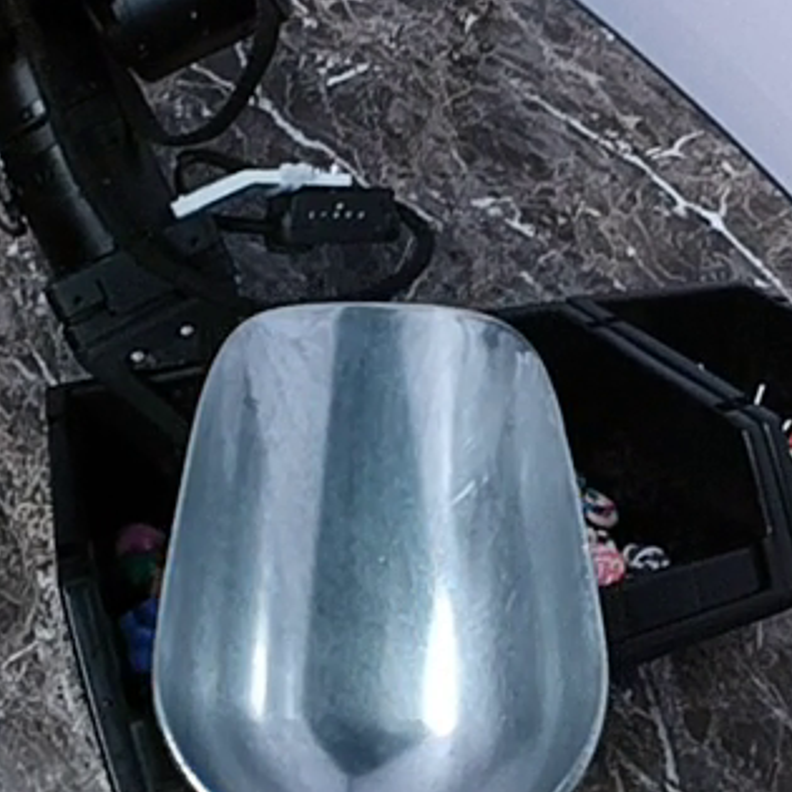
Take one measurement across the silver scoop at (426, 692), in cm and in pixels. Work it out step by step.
True size: about 5.9 cm
Edges: (157, 692), (604, 692)
Size in pixels = 604 - 157 = 447 px
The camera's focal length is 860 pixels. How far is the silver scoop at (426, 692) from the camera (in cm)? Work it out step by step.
Distance from the camera = focal length * true size / size in pixels = 860 * 5.9 / 447 = 11.4 cm
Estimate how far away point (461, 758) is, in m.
0.109
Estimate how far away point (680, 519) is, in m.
0.332
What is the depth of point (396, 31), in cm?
59.8
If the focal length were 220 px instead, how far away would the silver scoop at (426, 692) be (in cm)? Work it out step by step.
Distance from the camera = focal length * true size / size in pixels = 220 * 5.9 / 447 = 2.9 cm
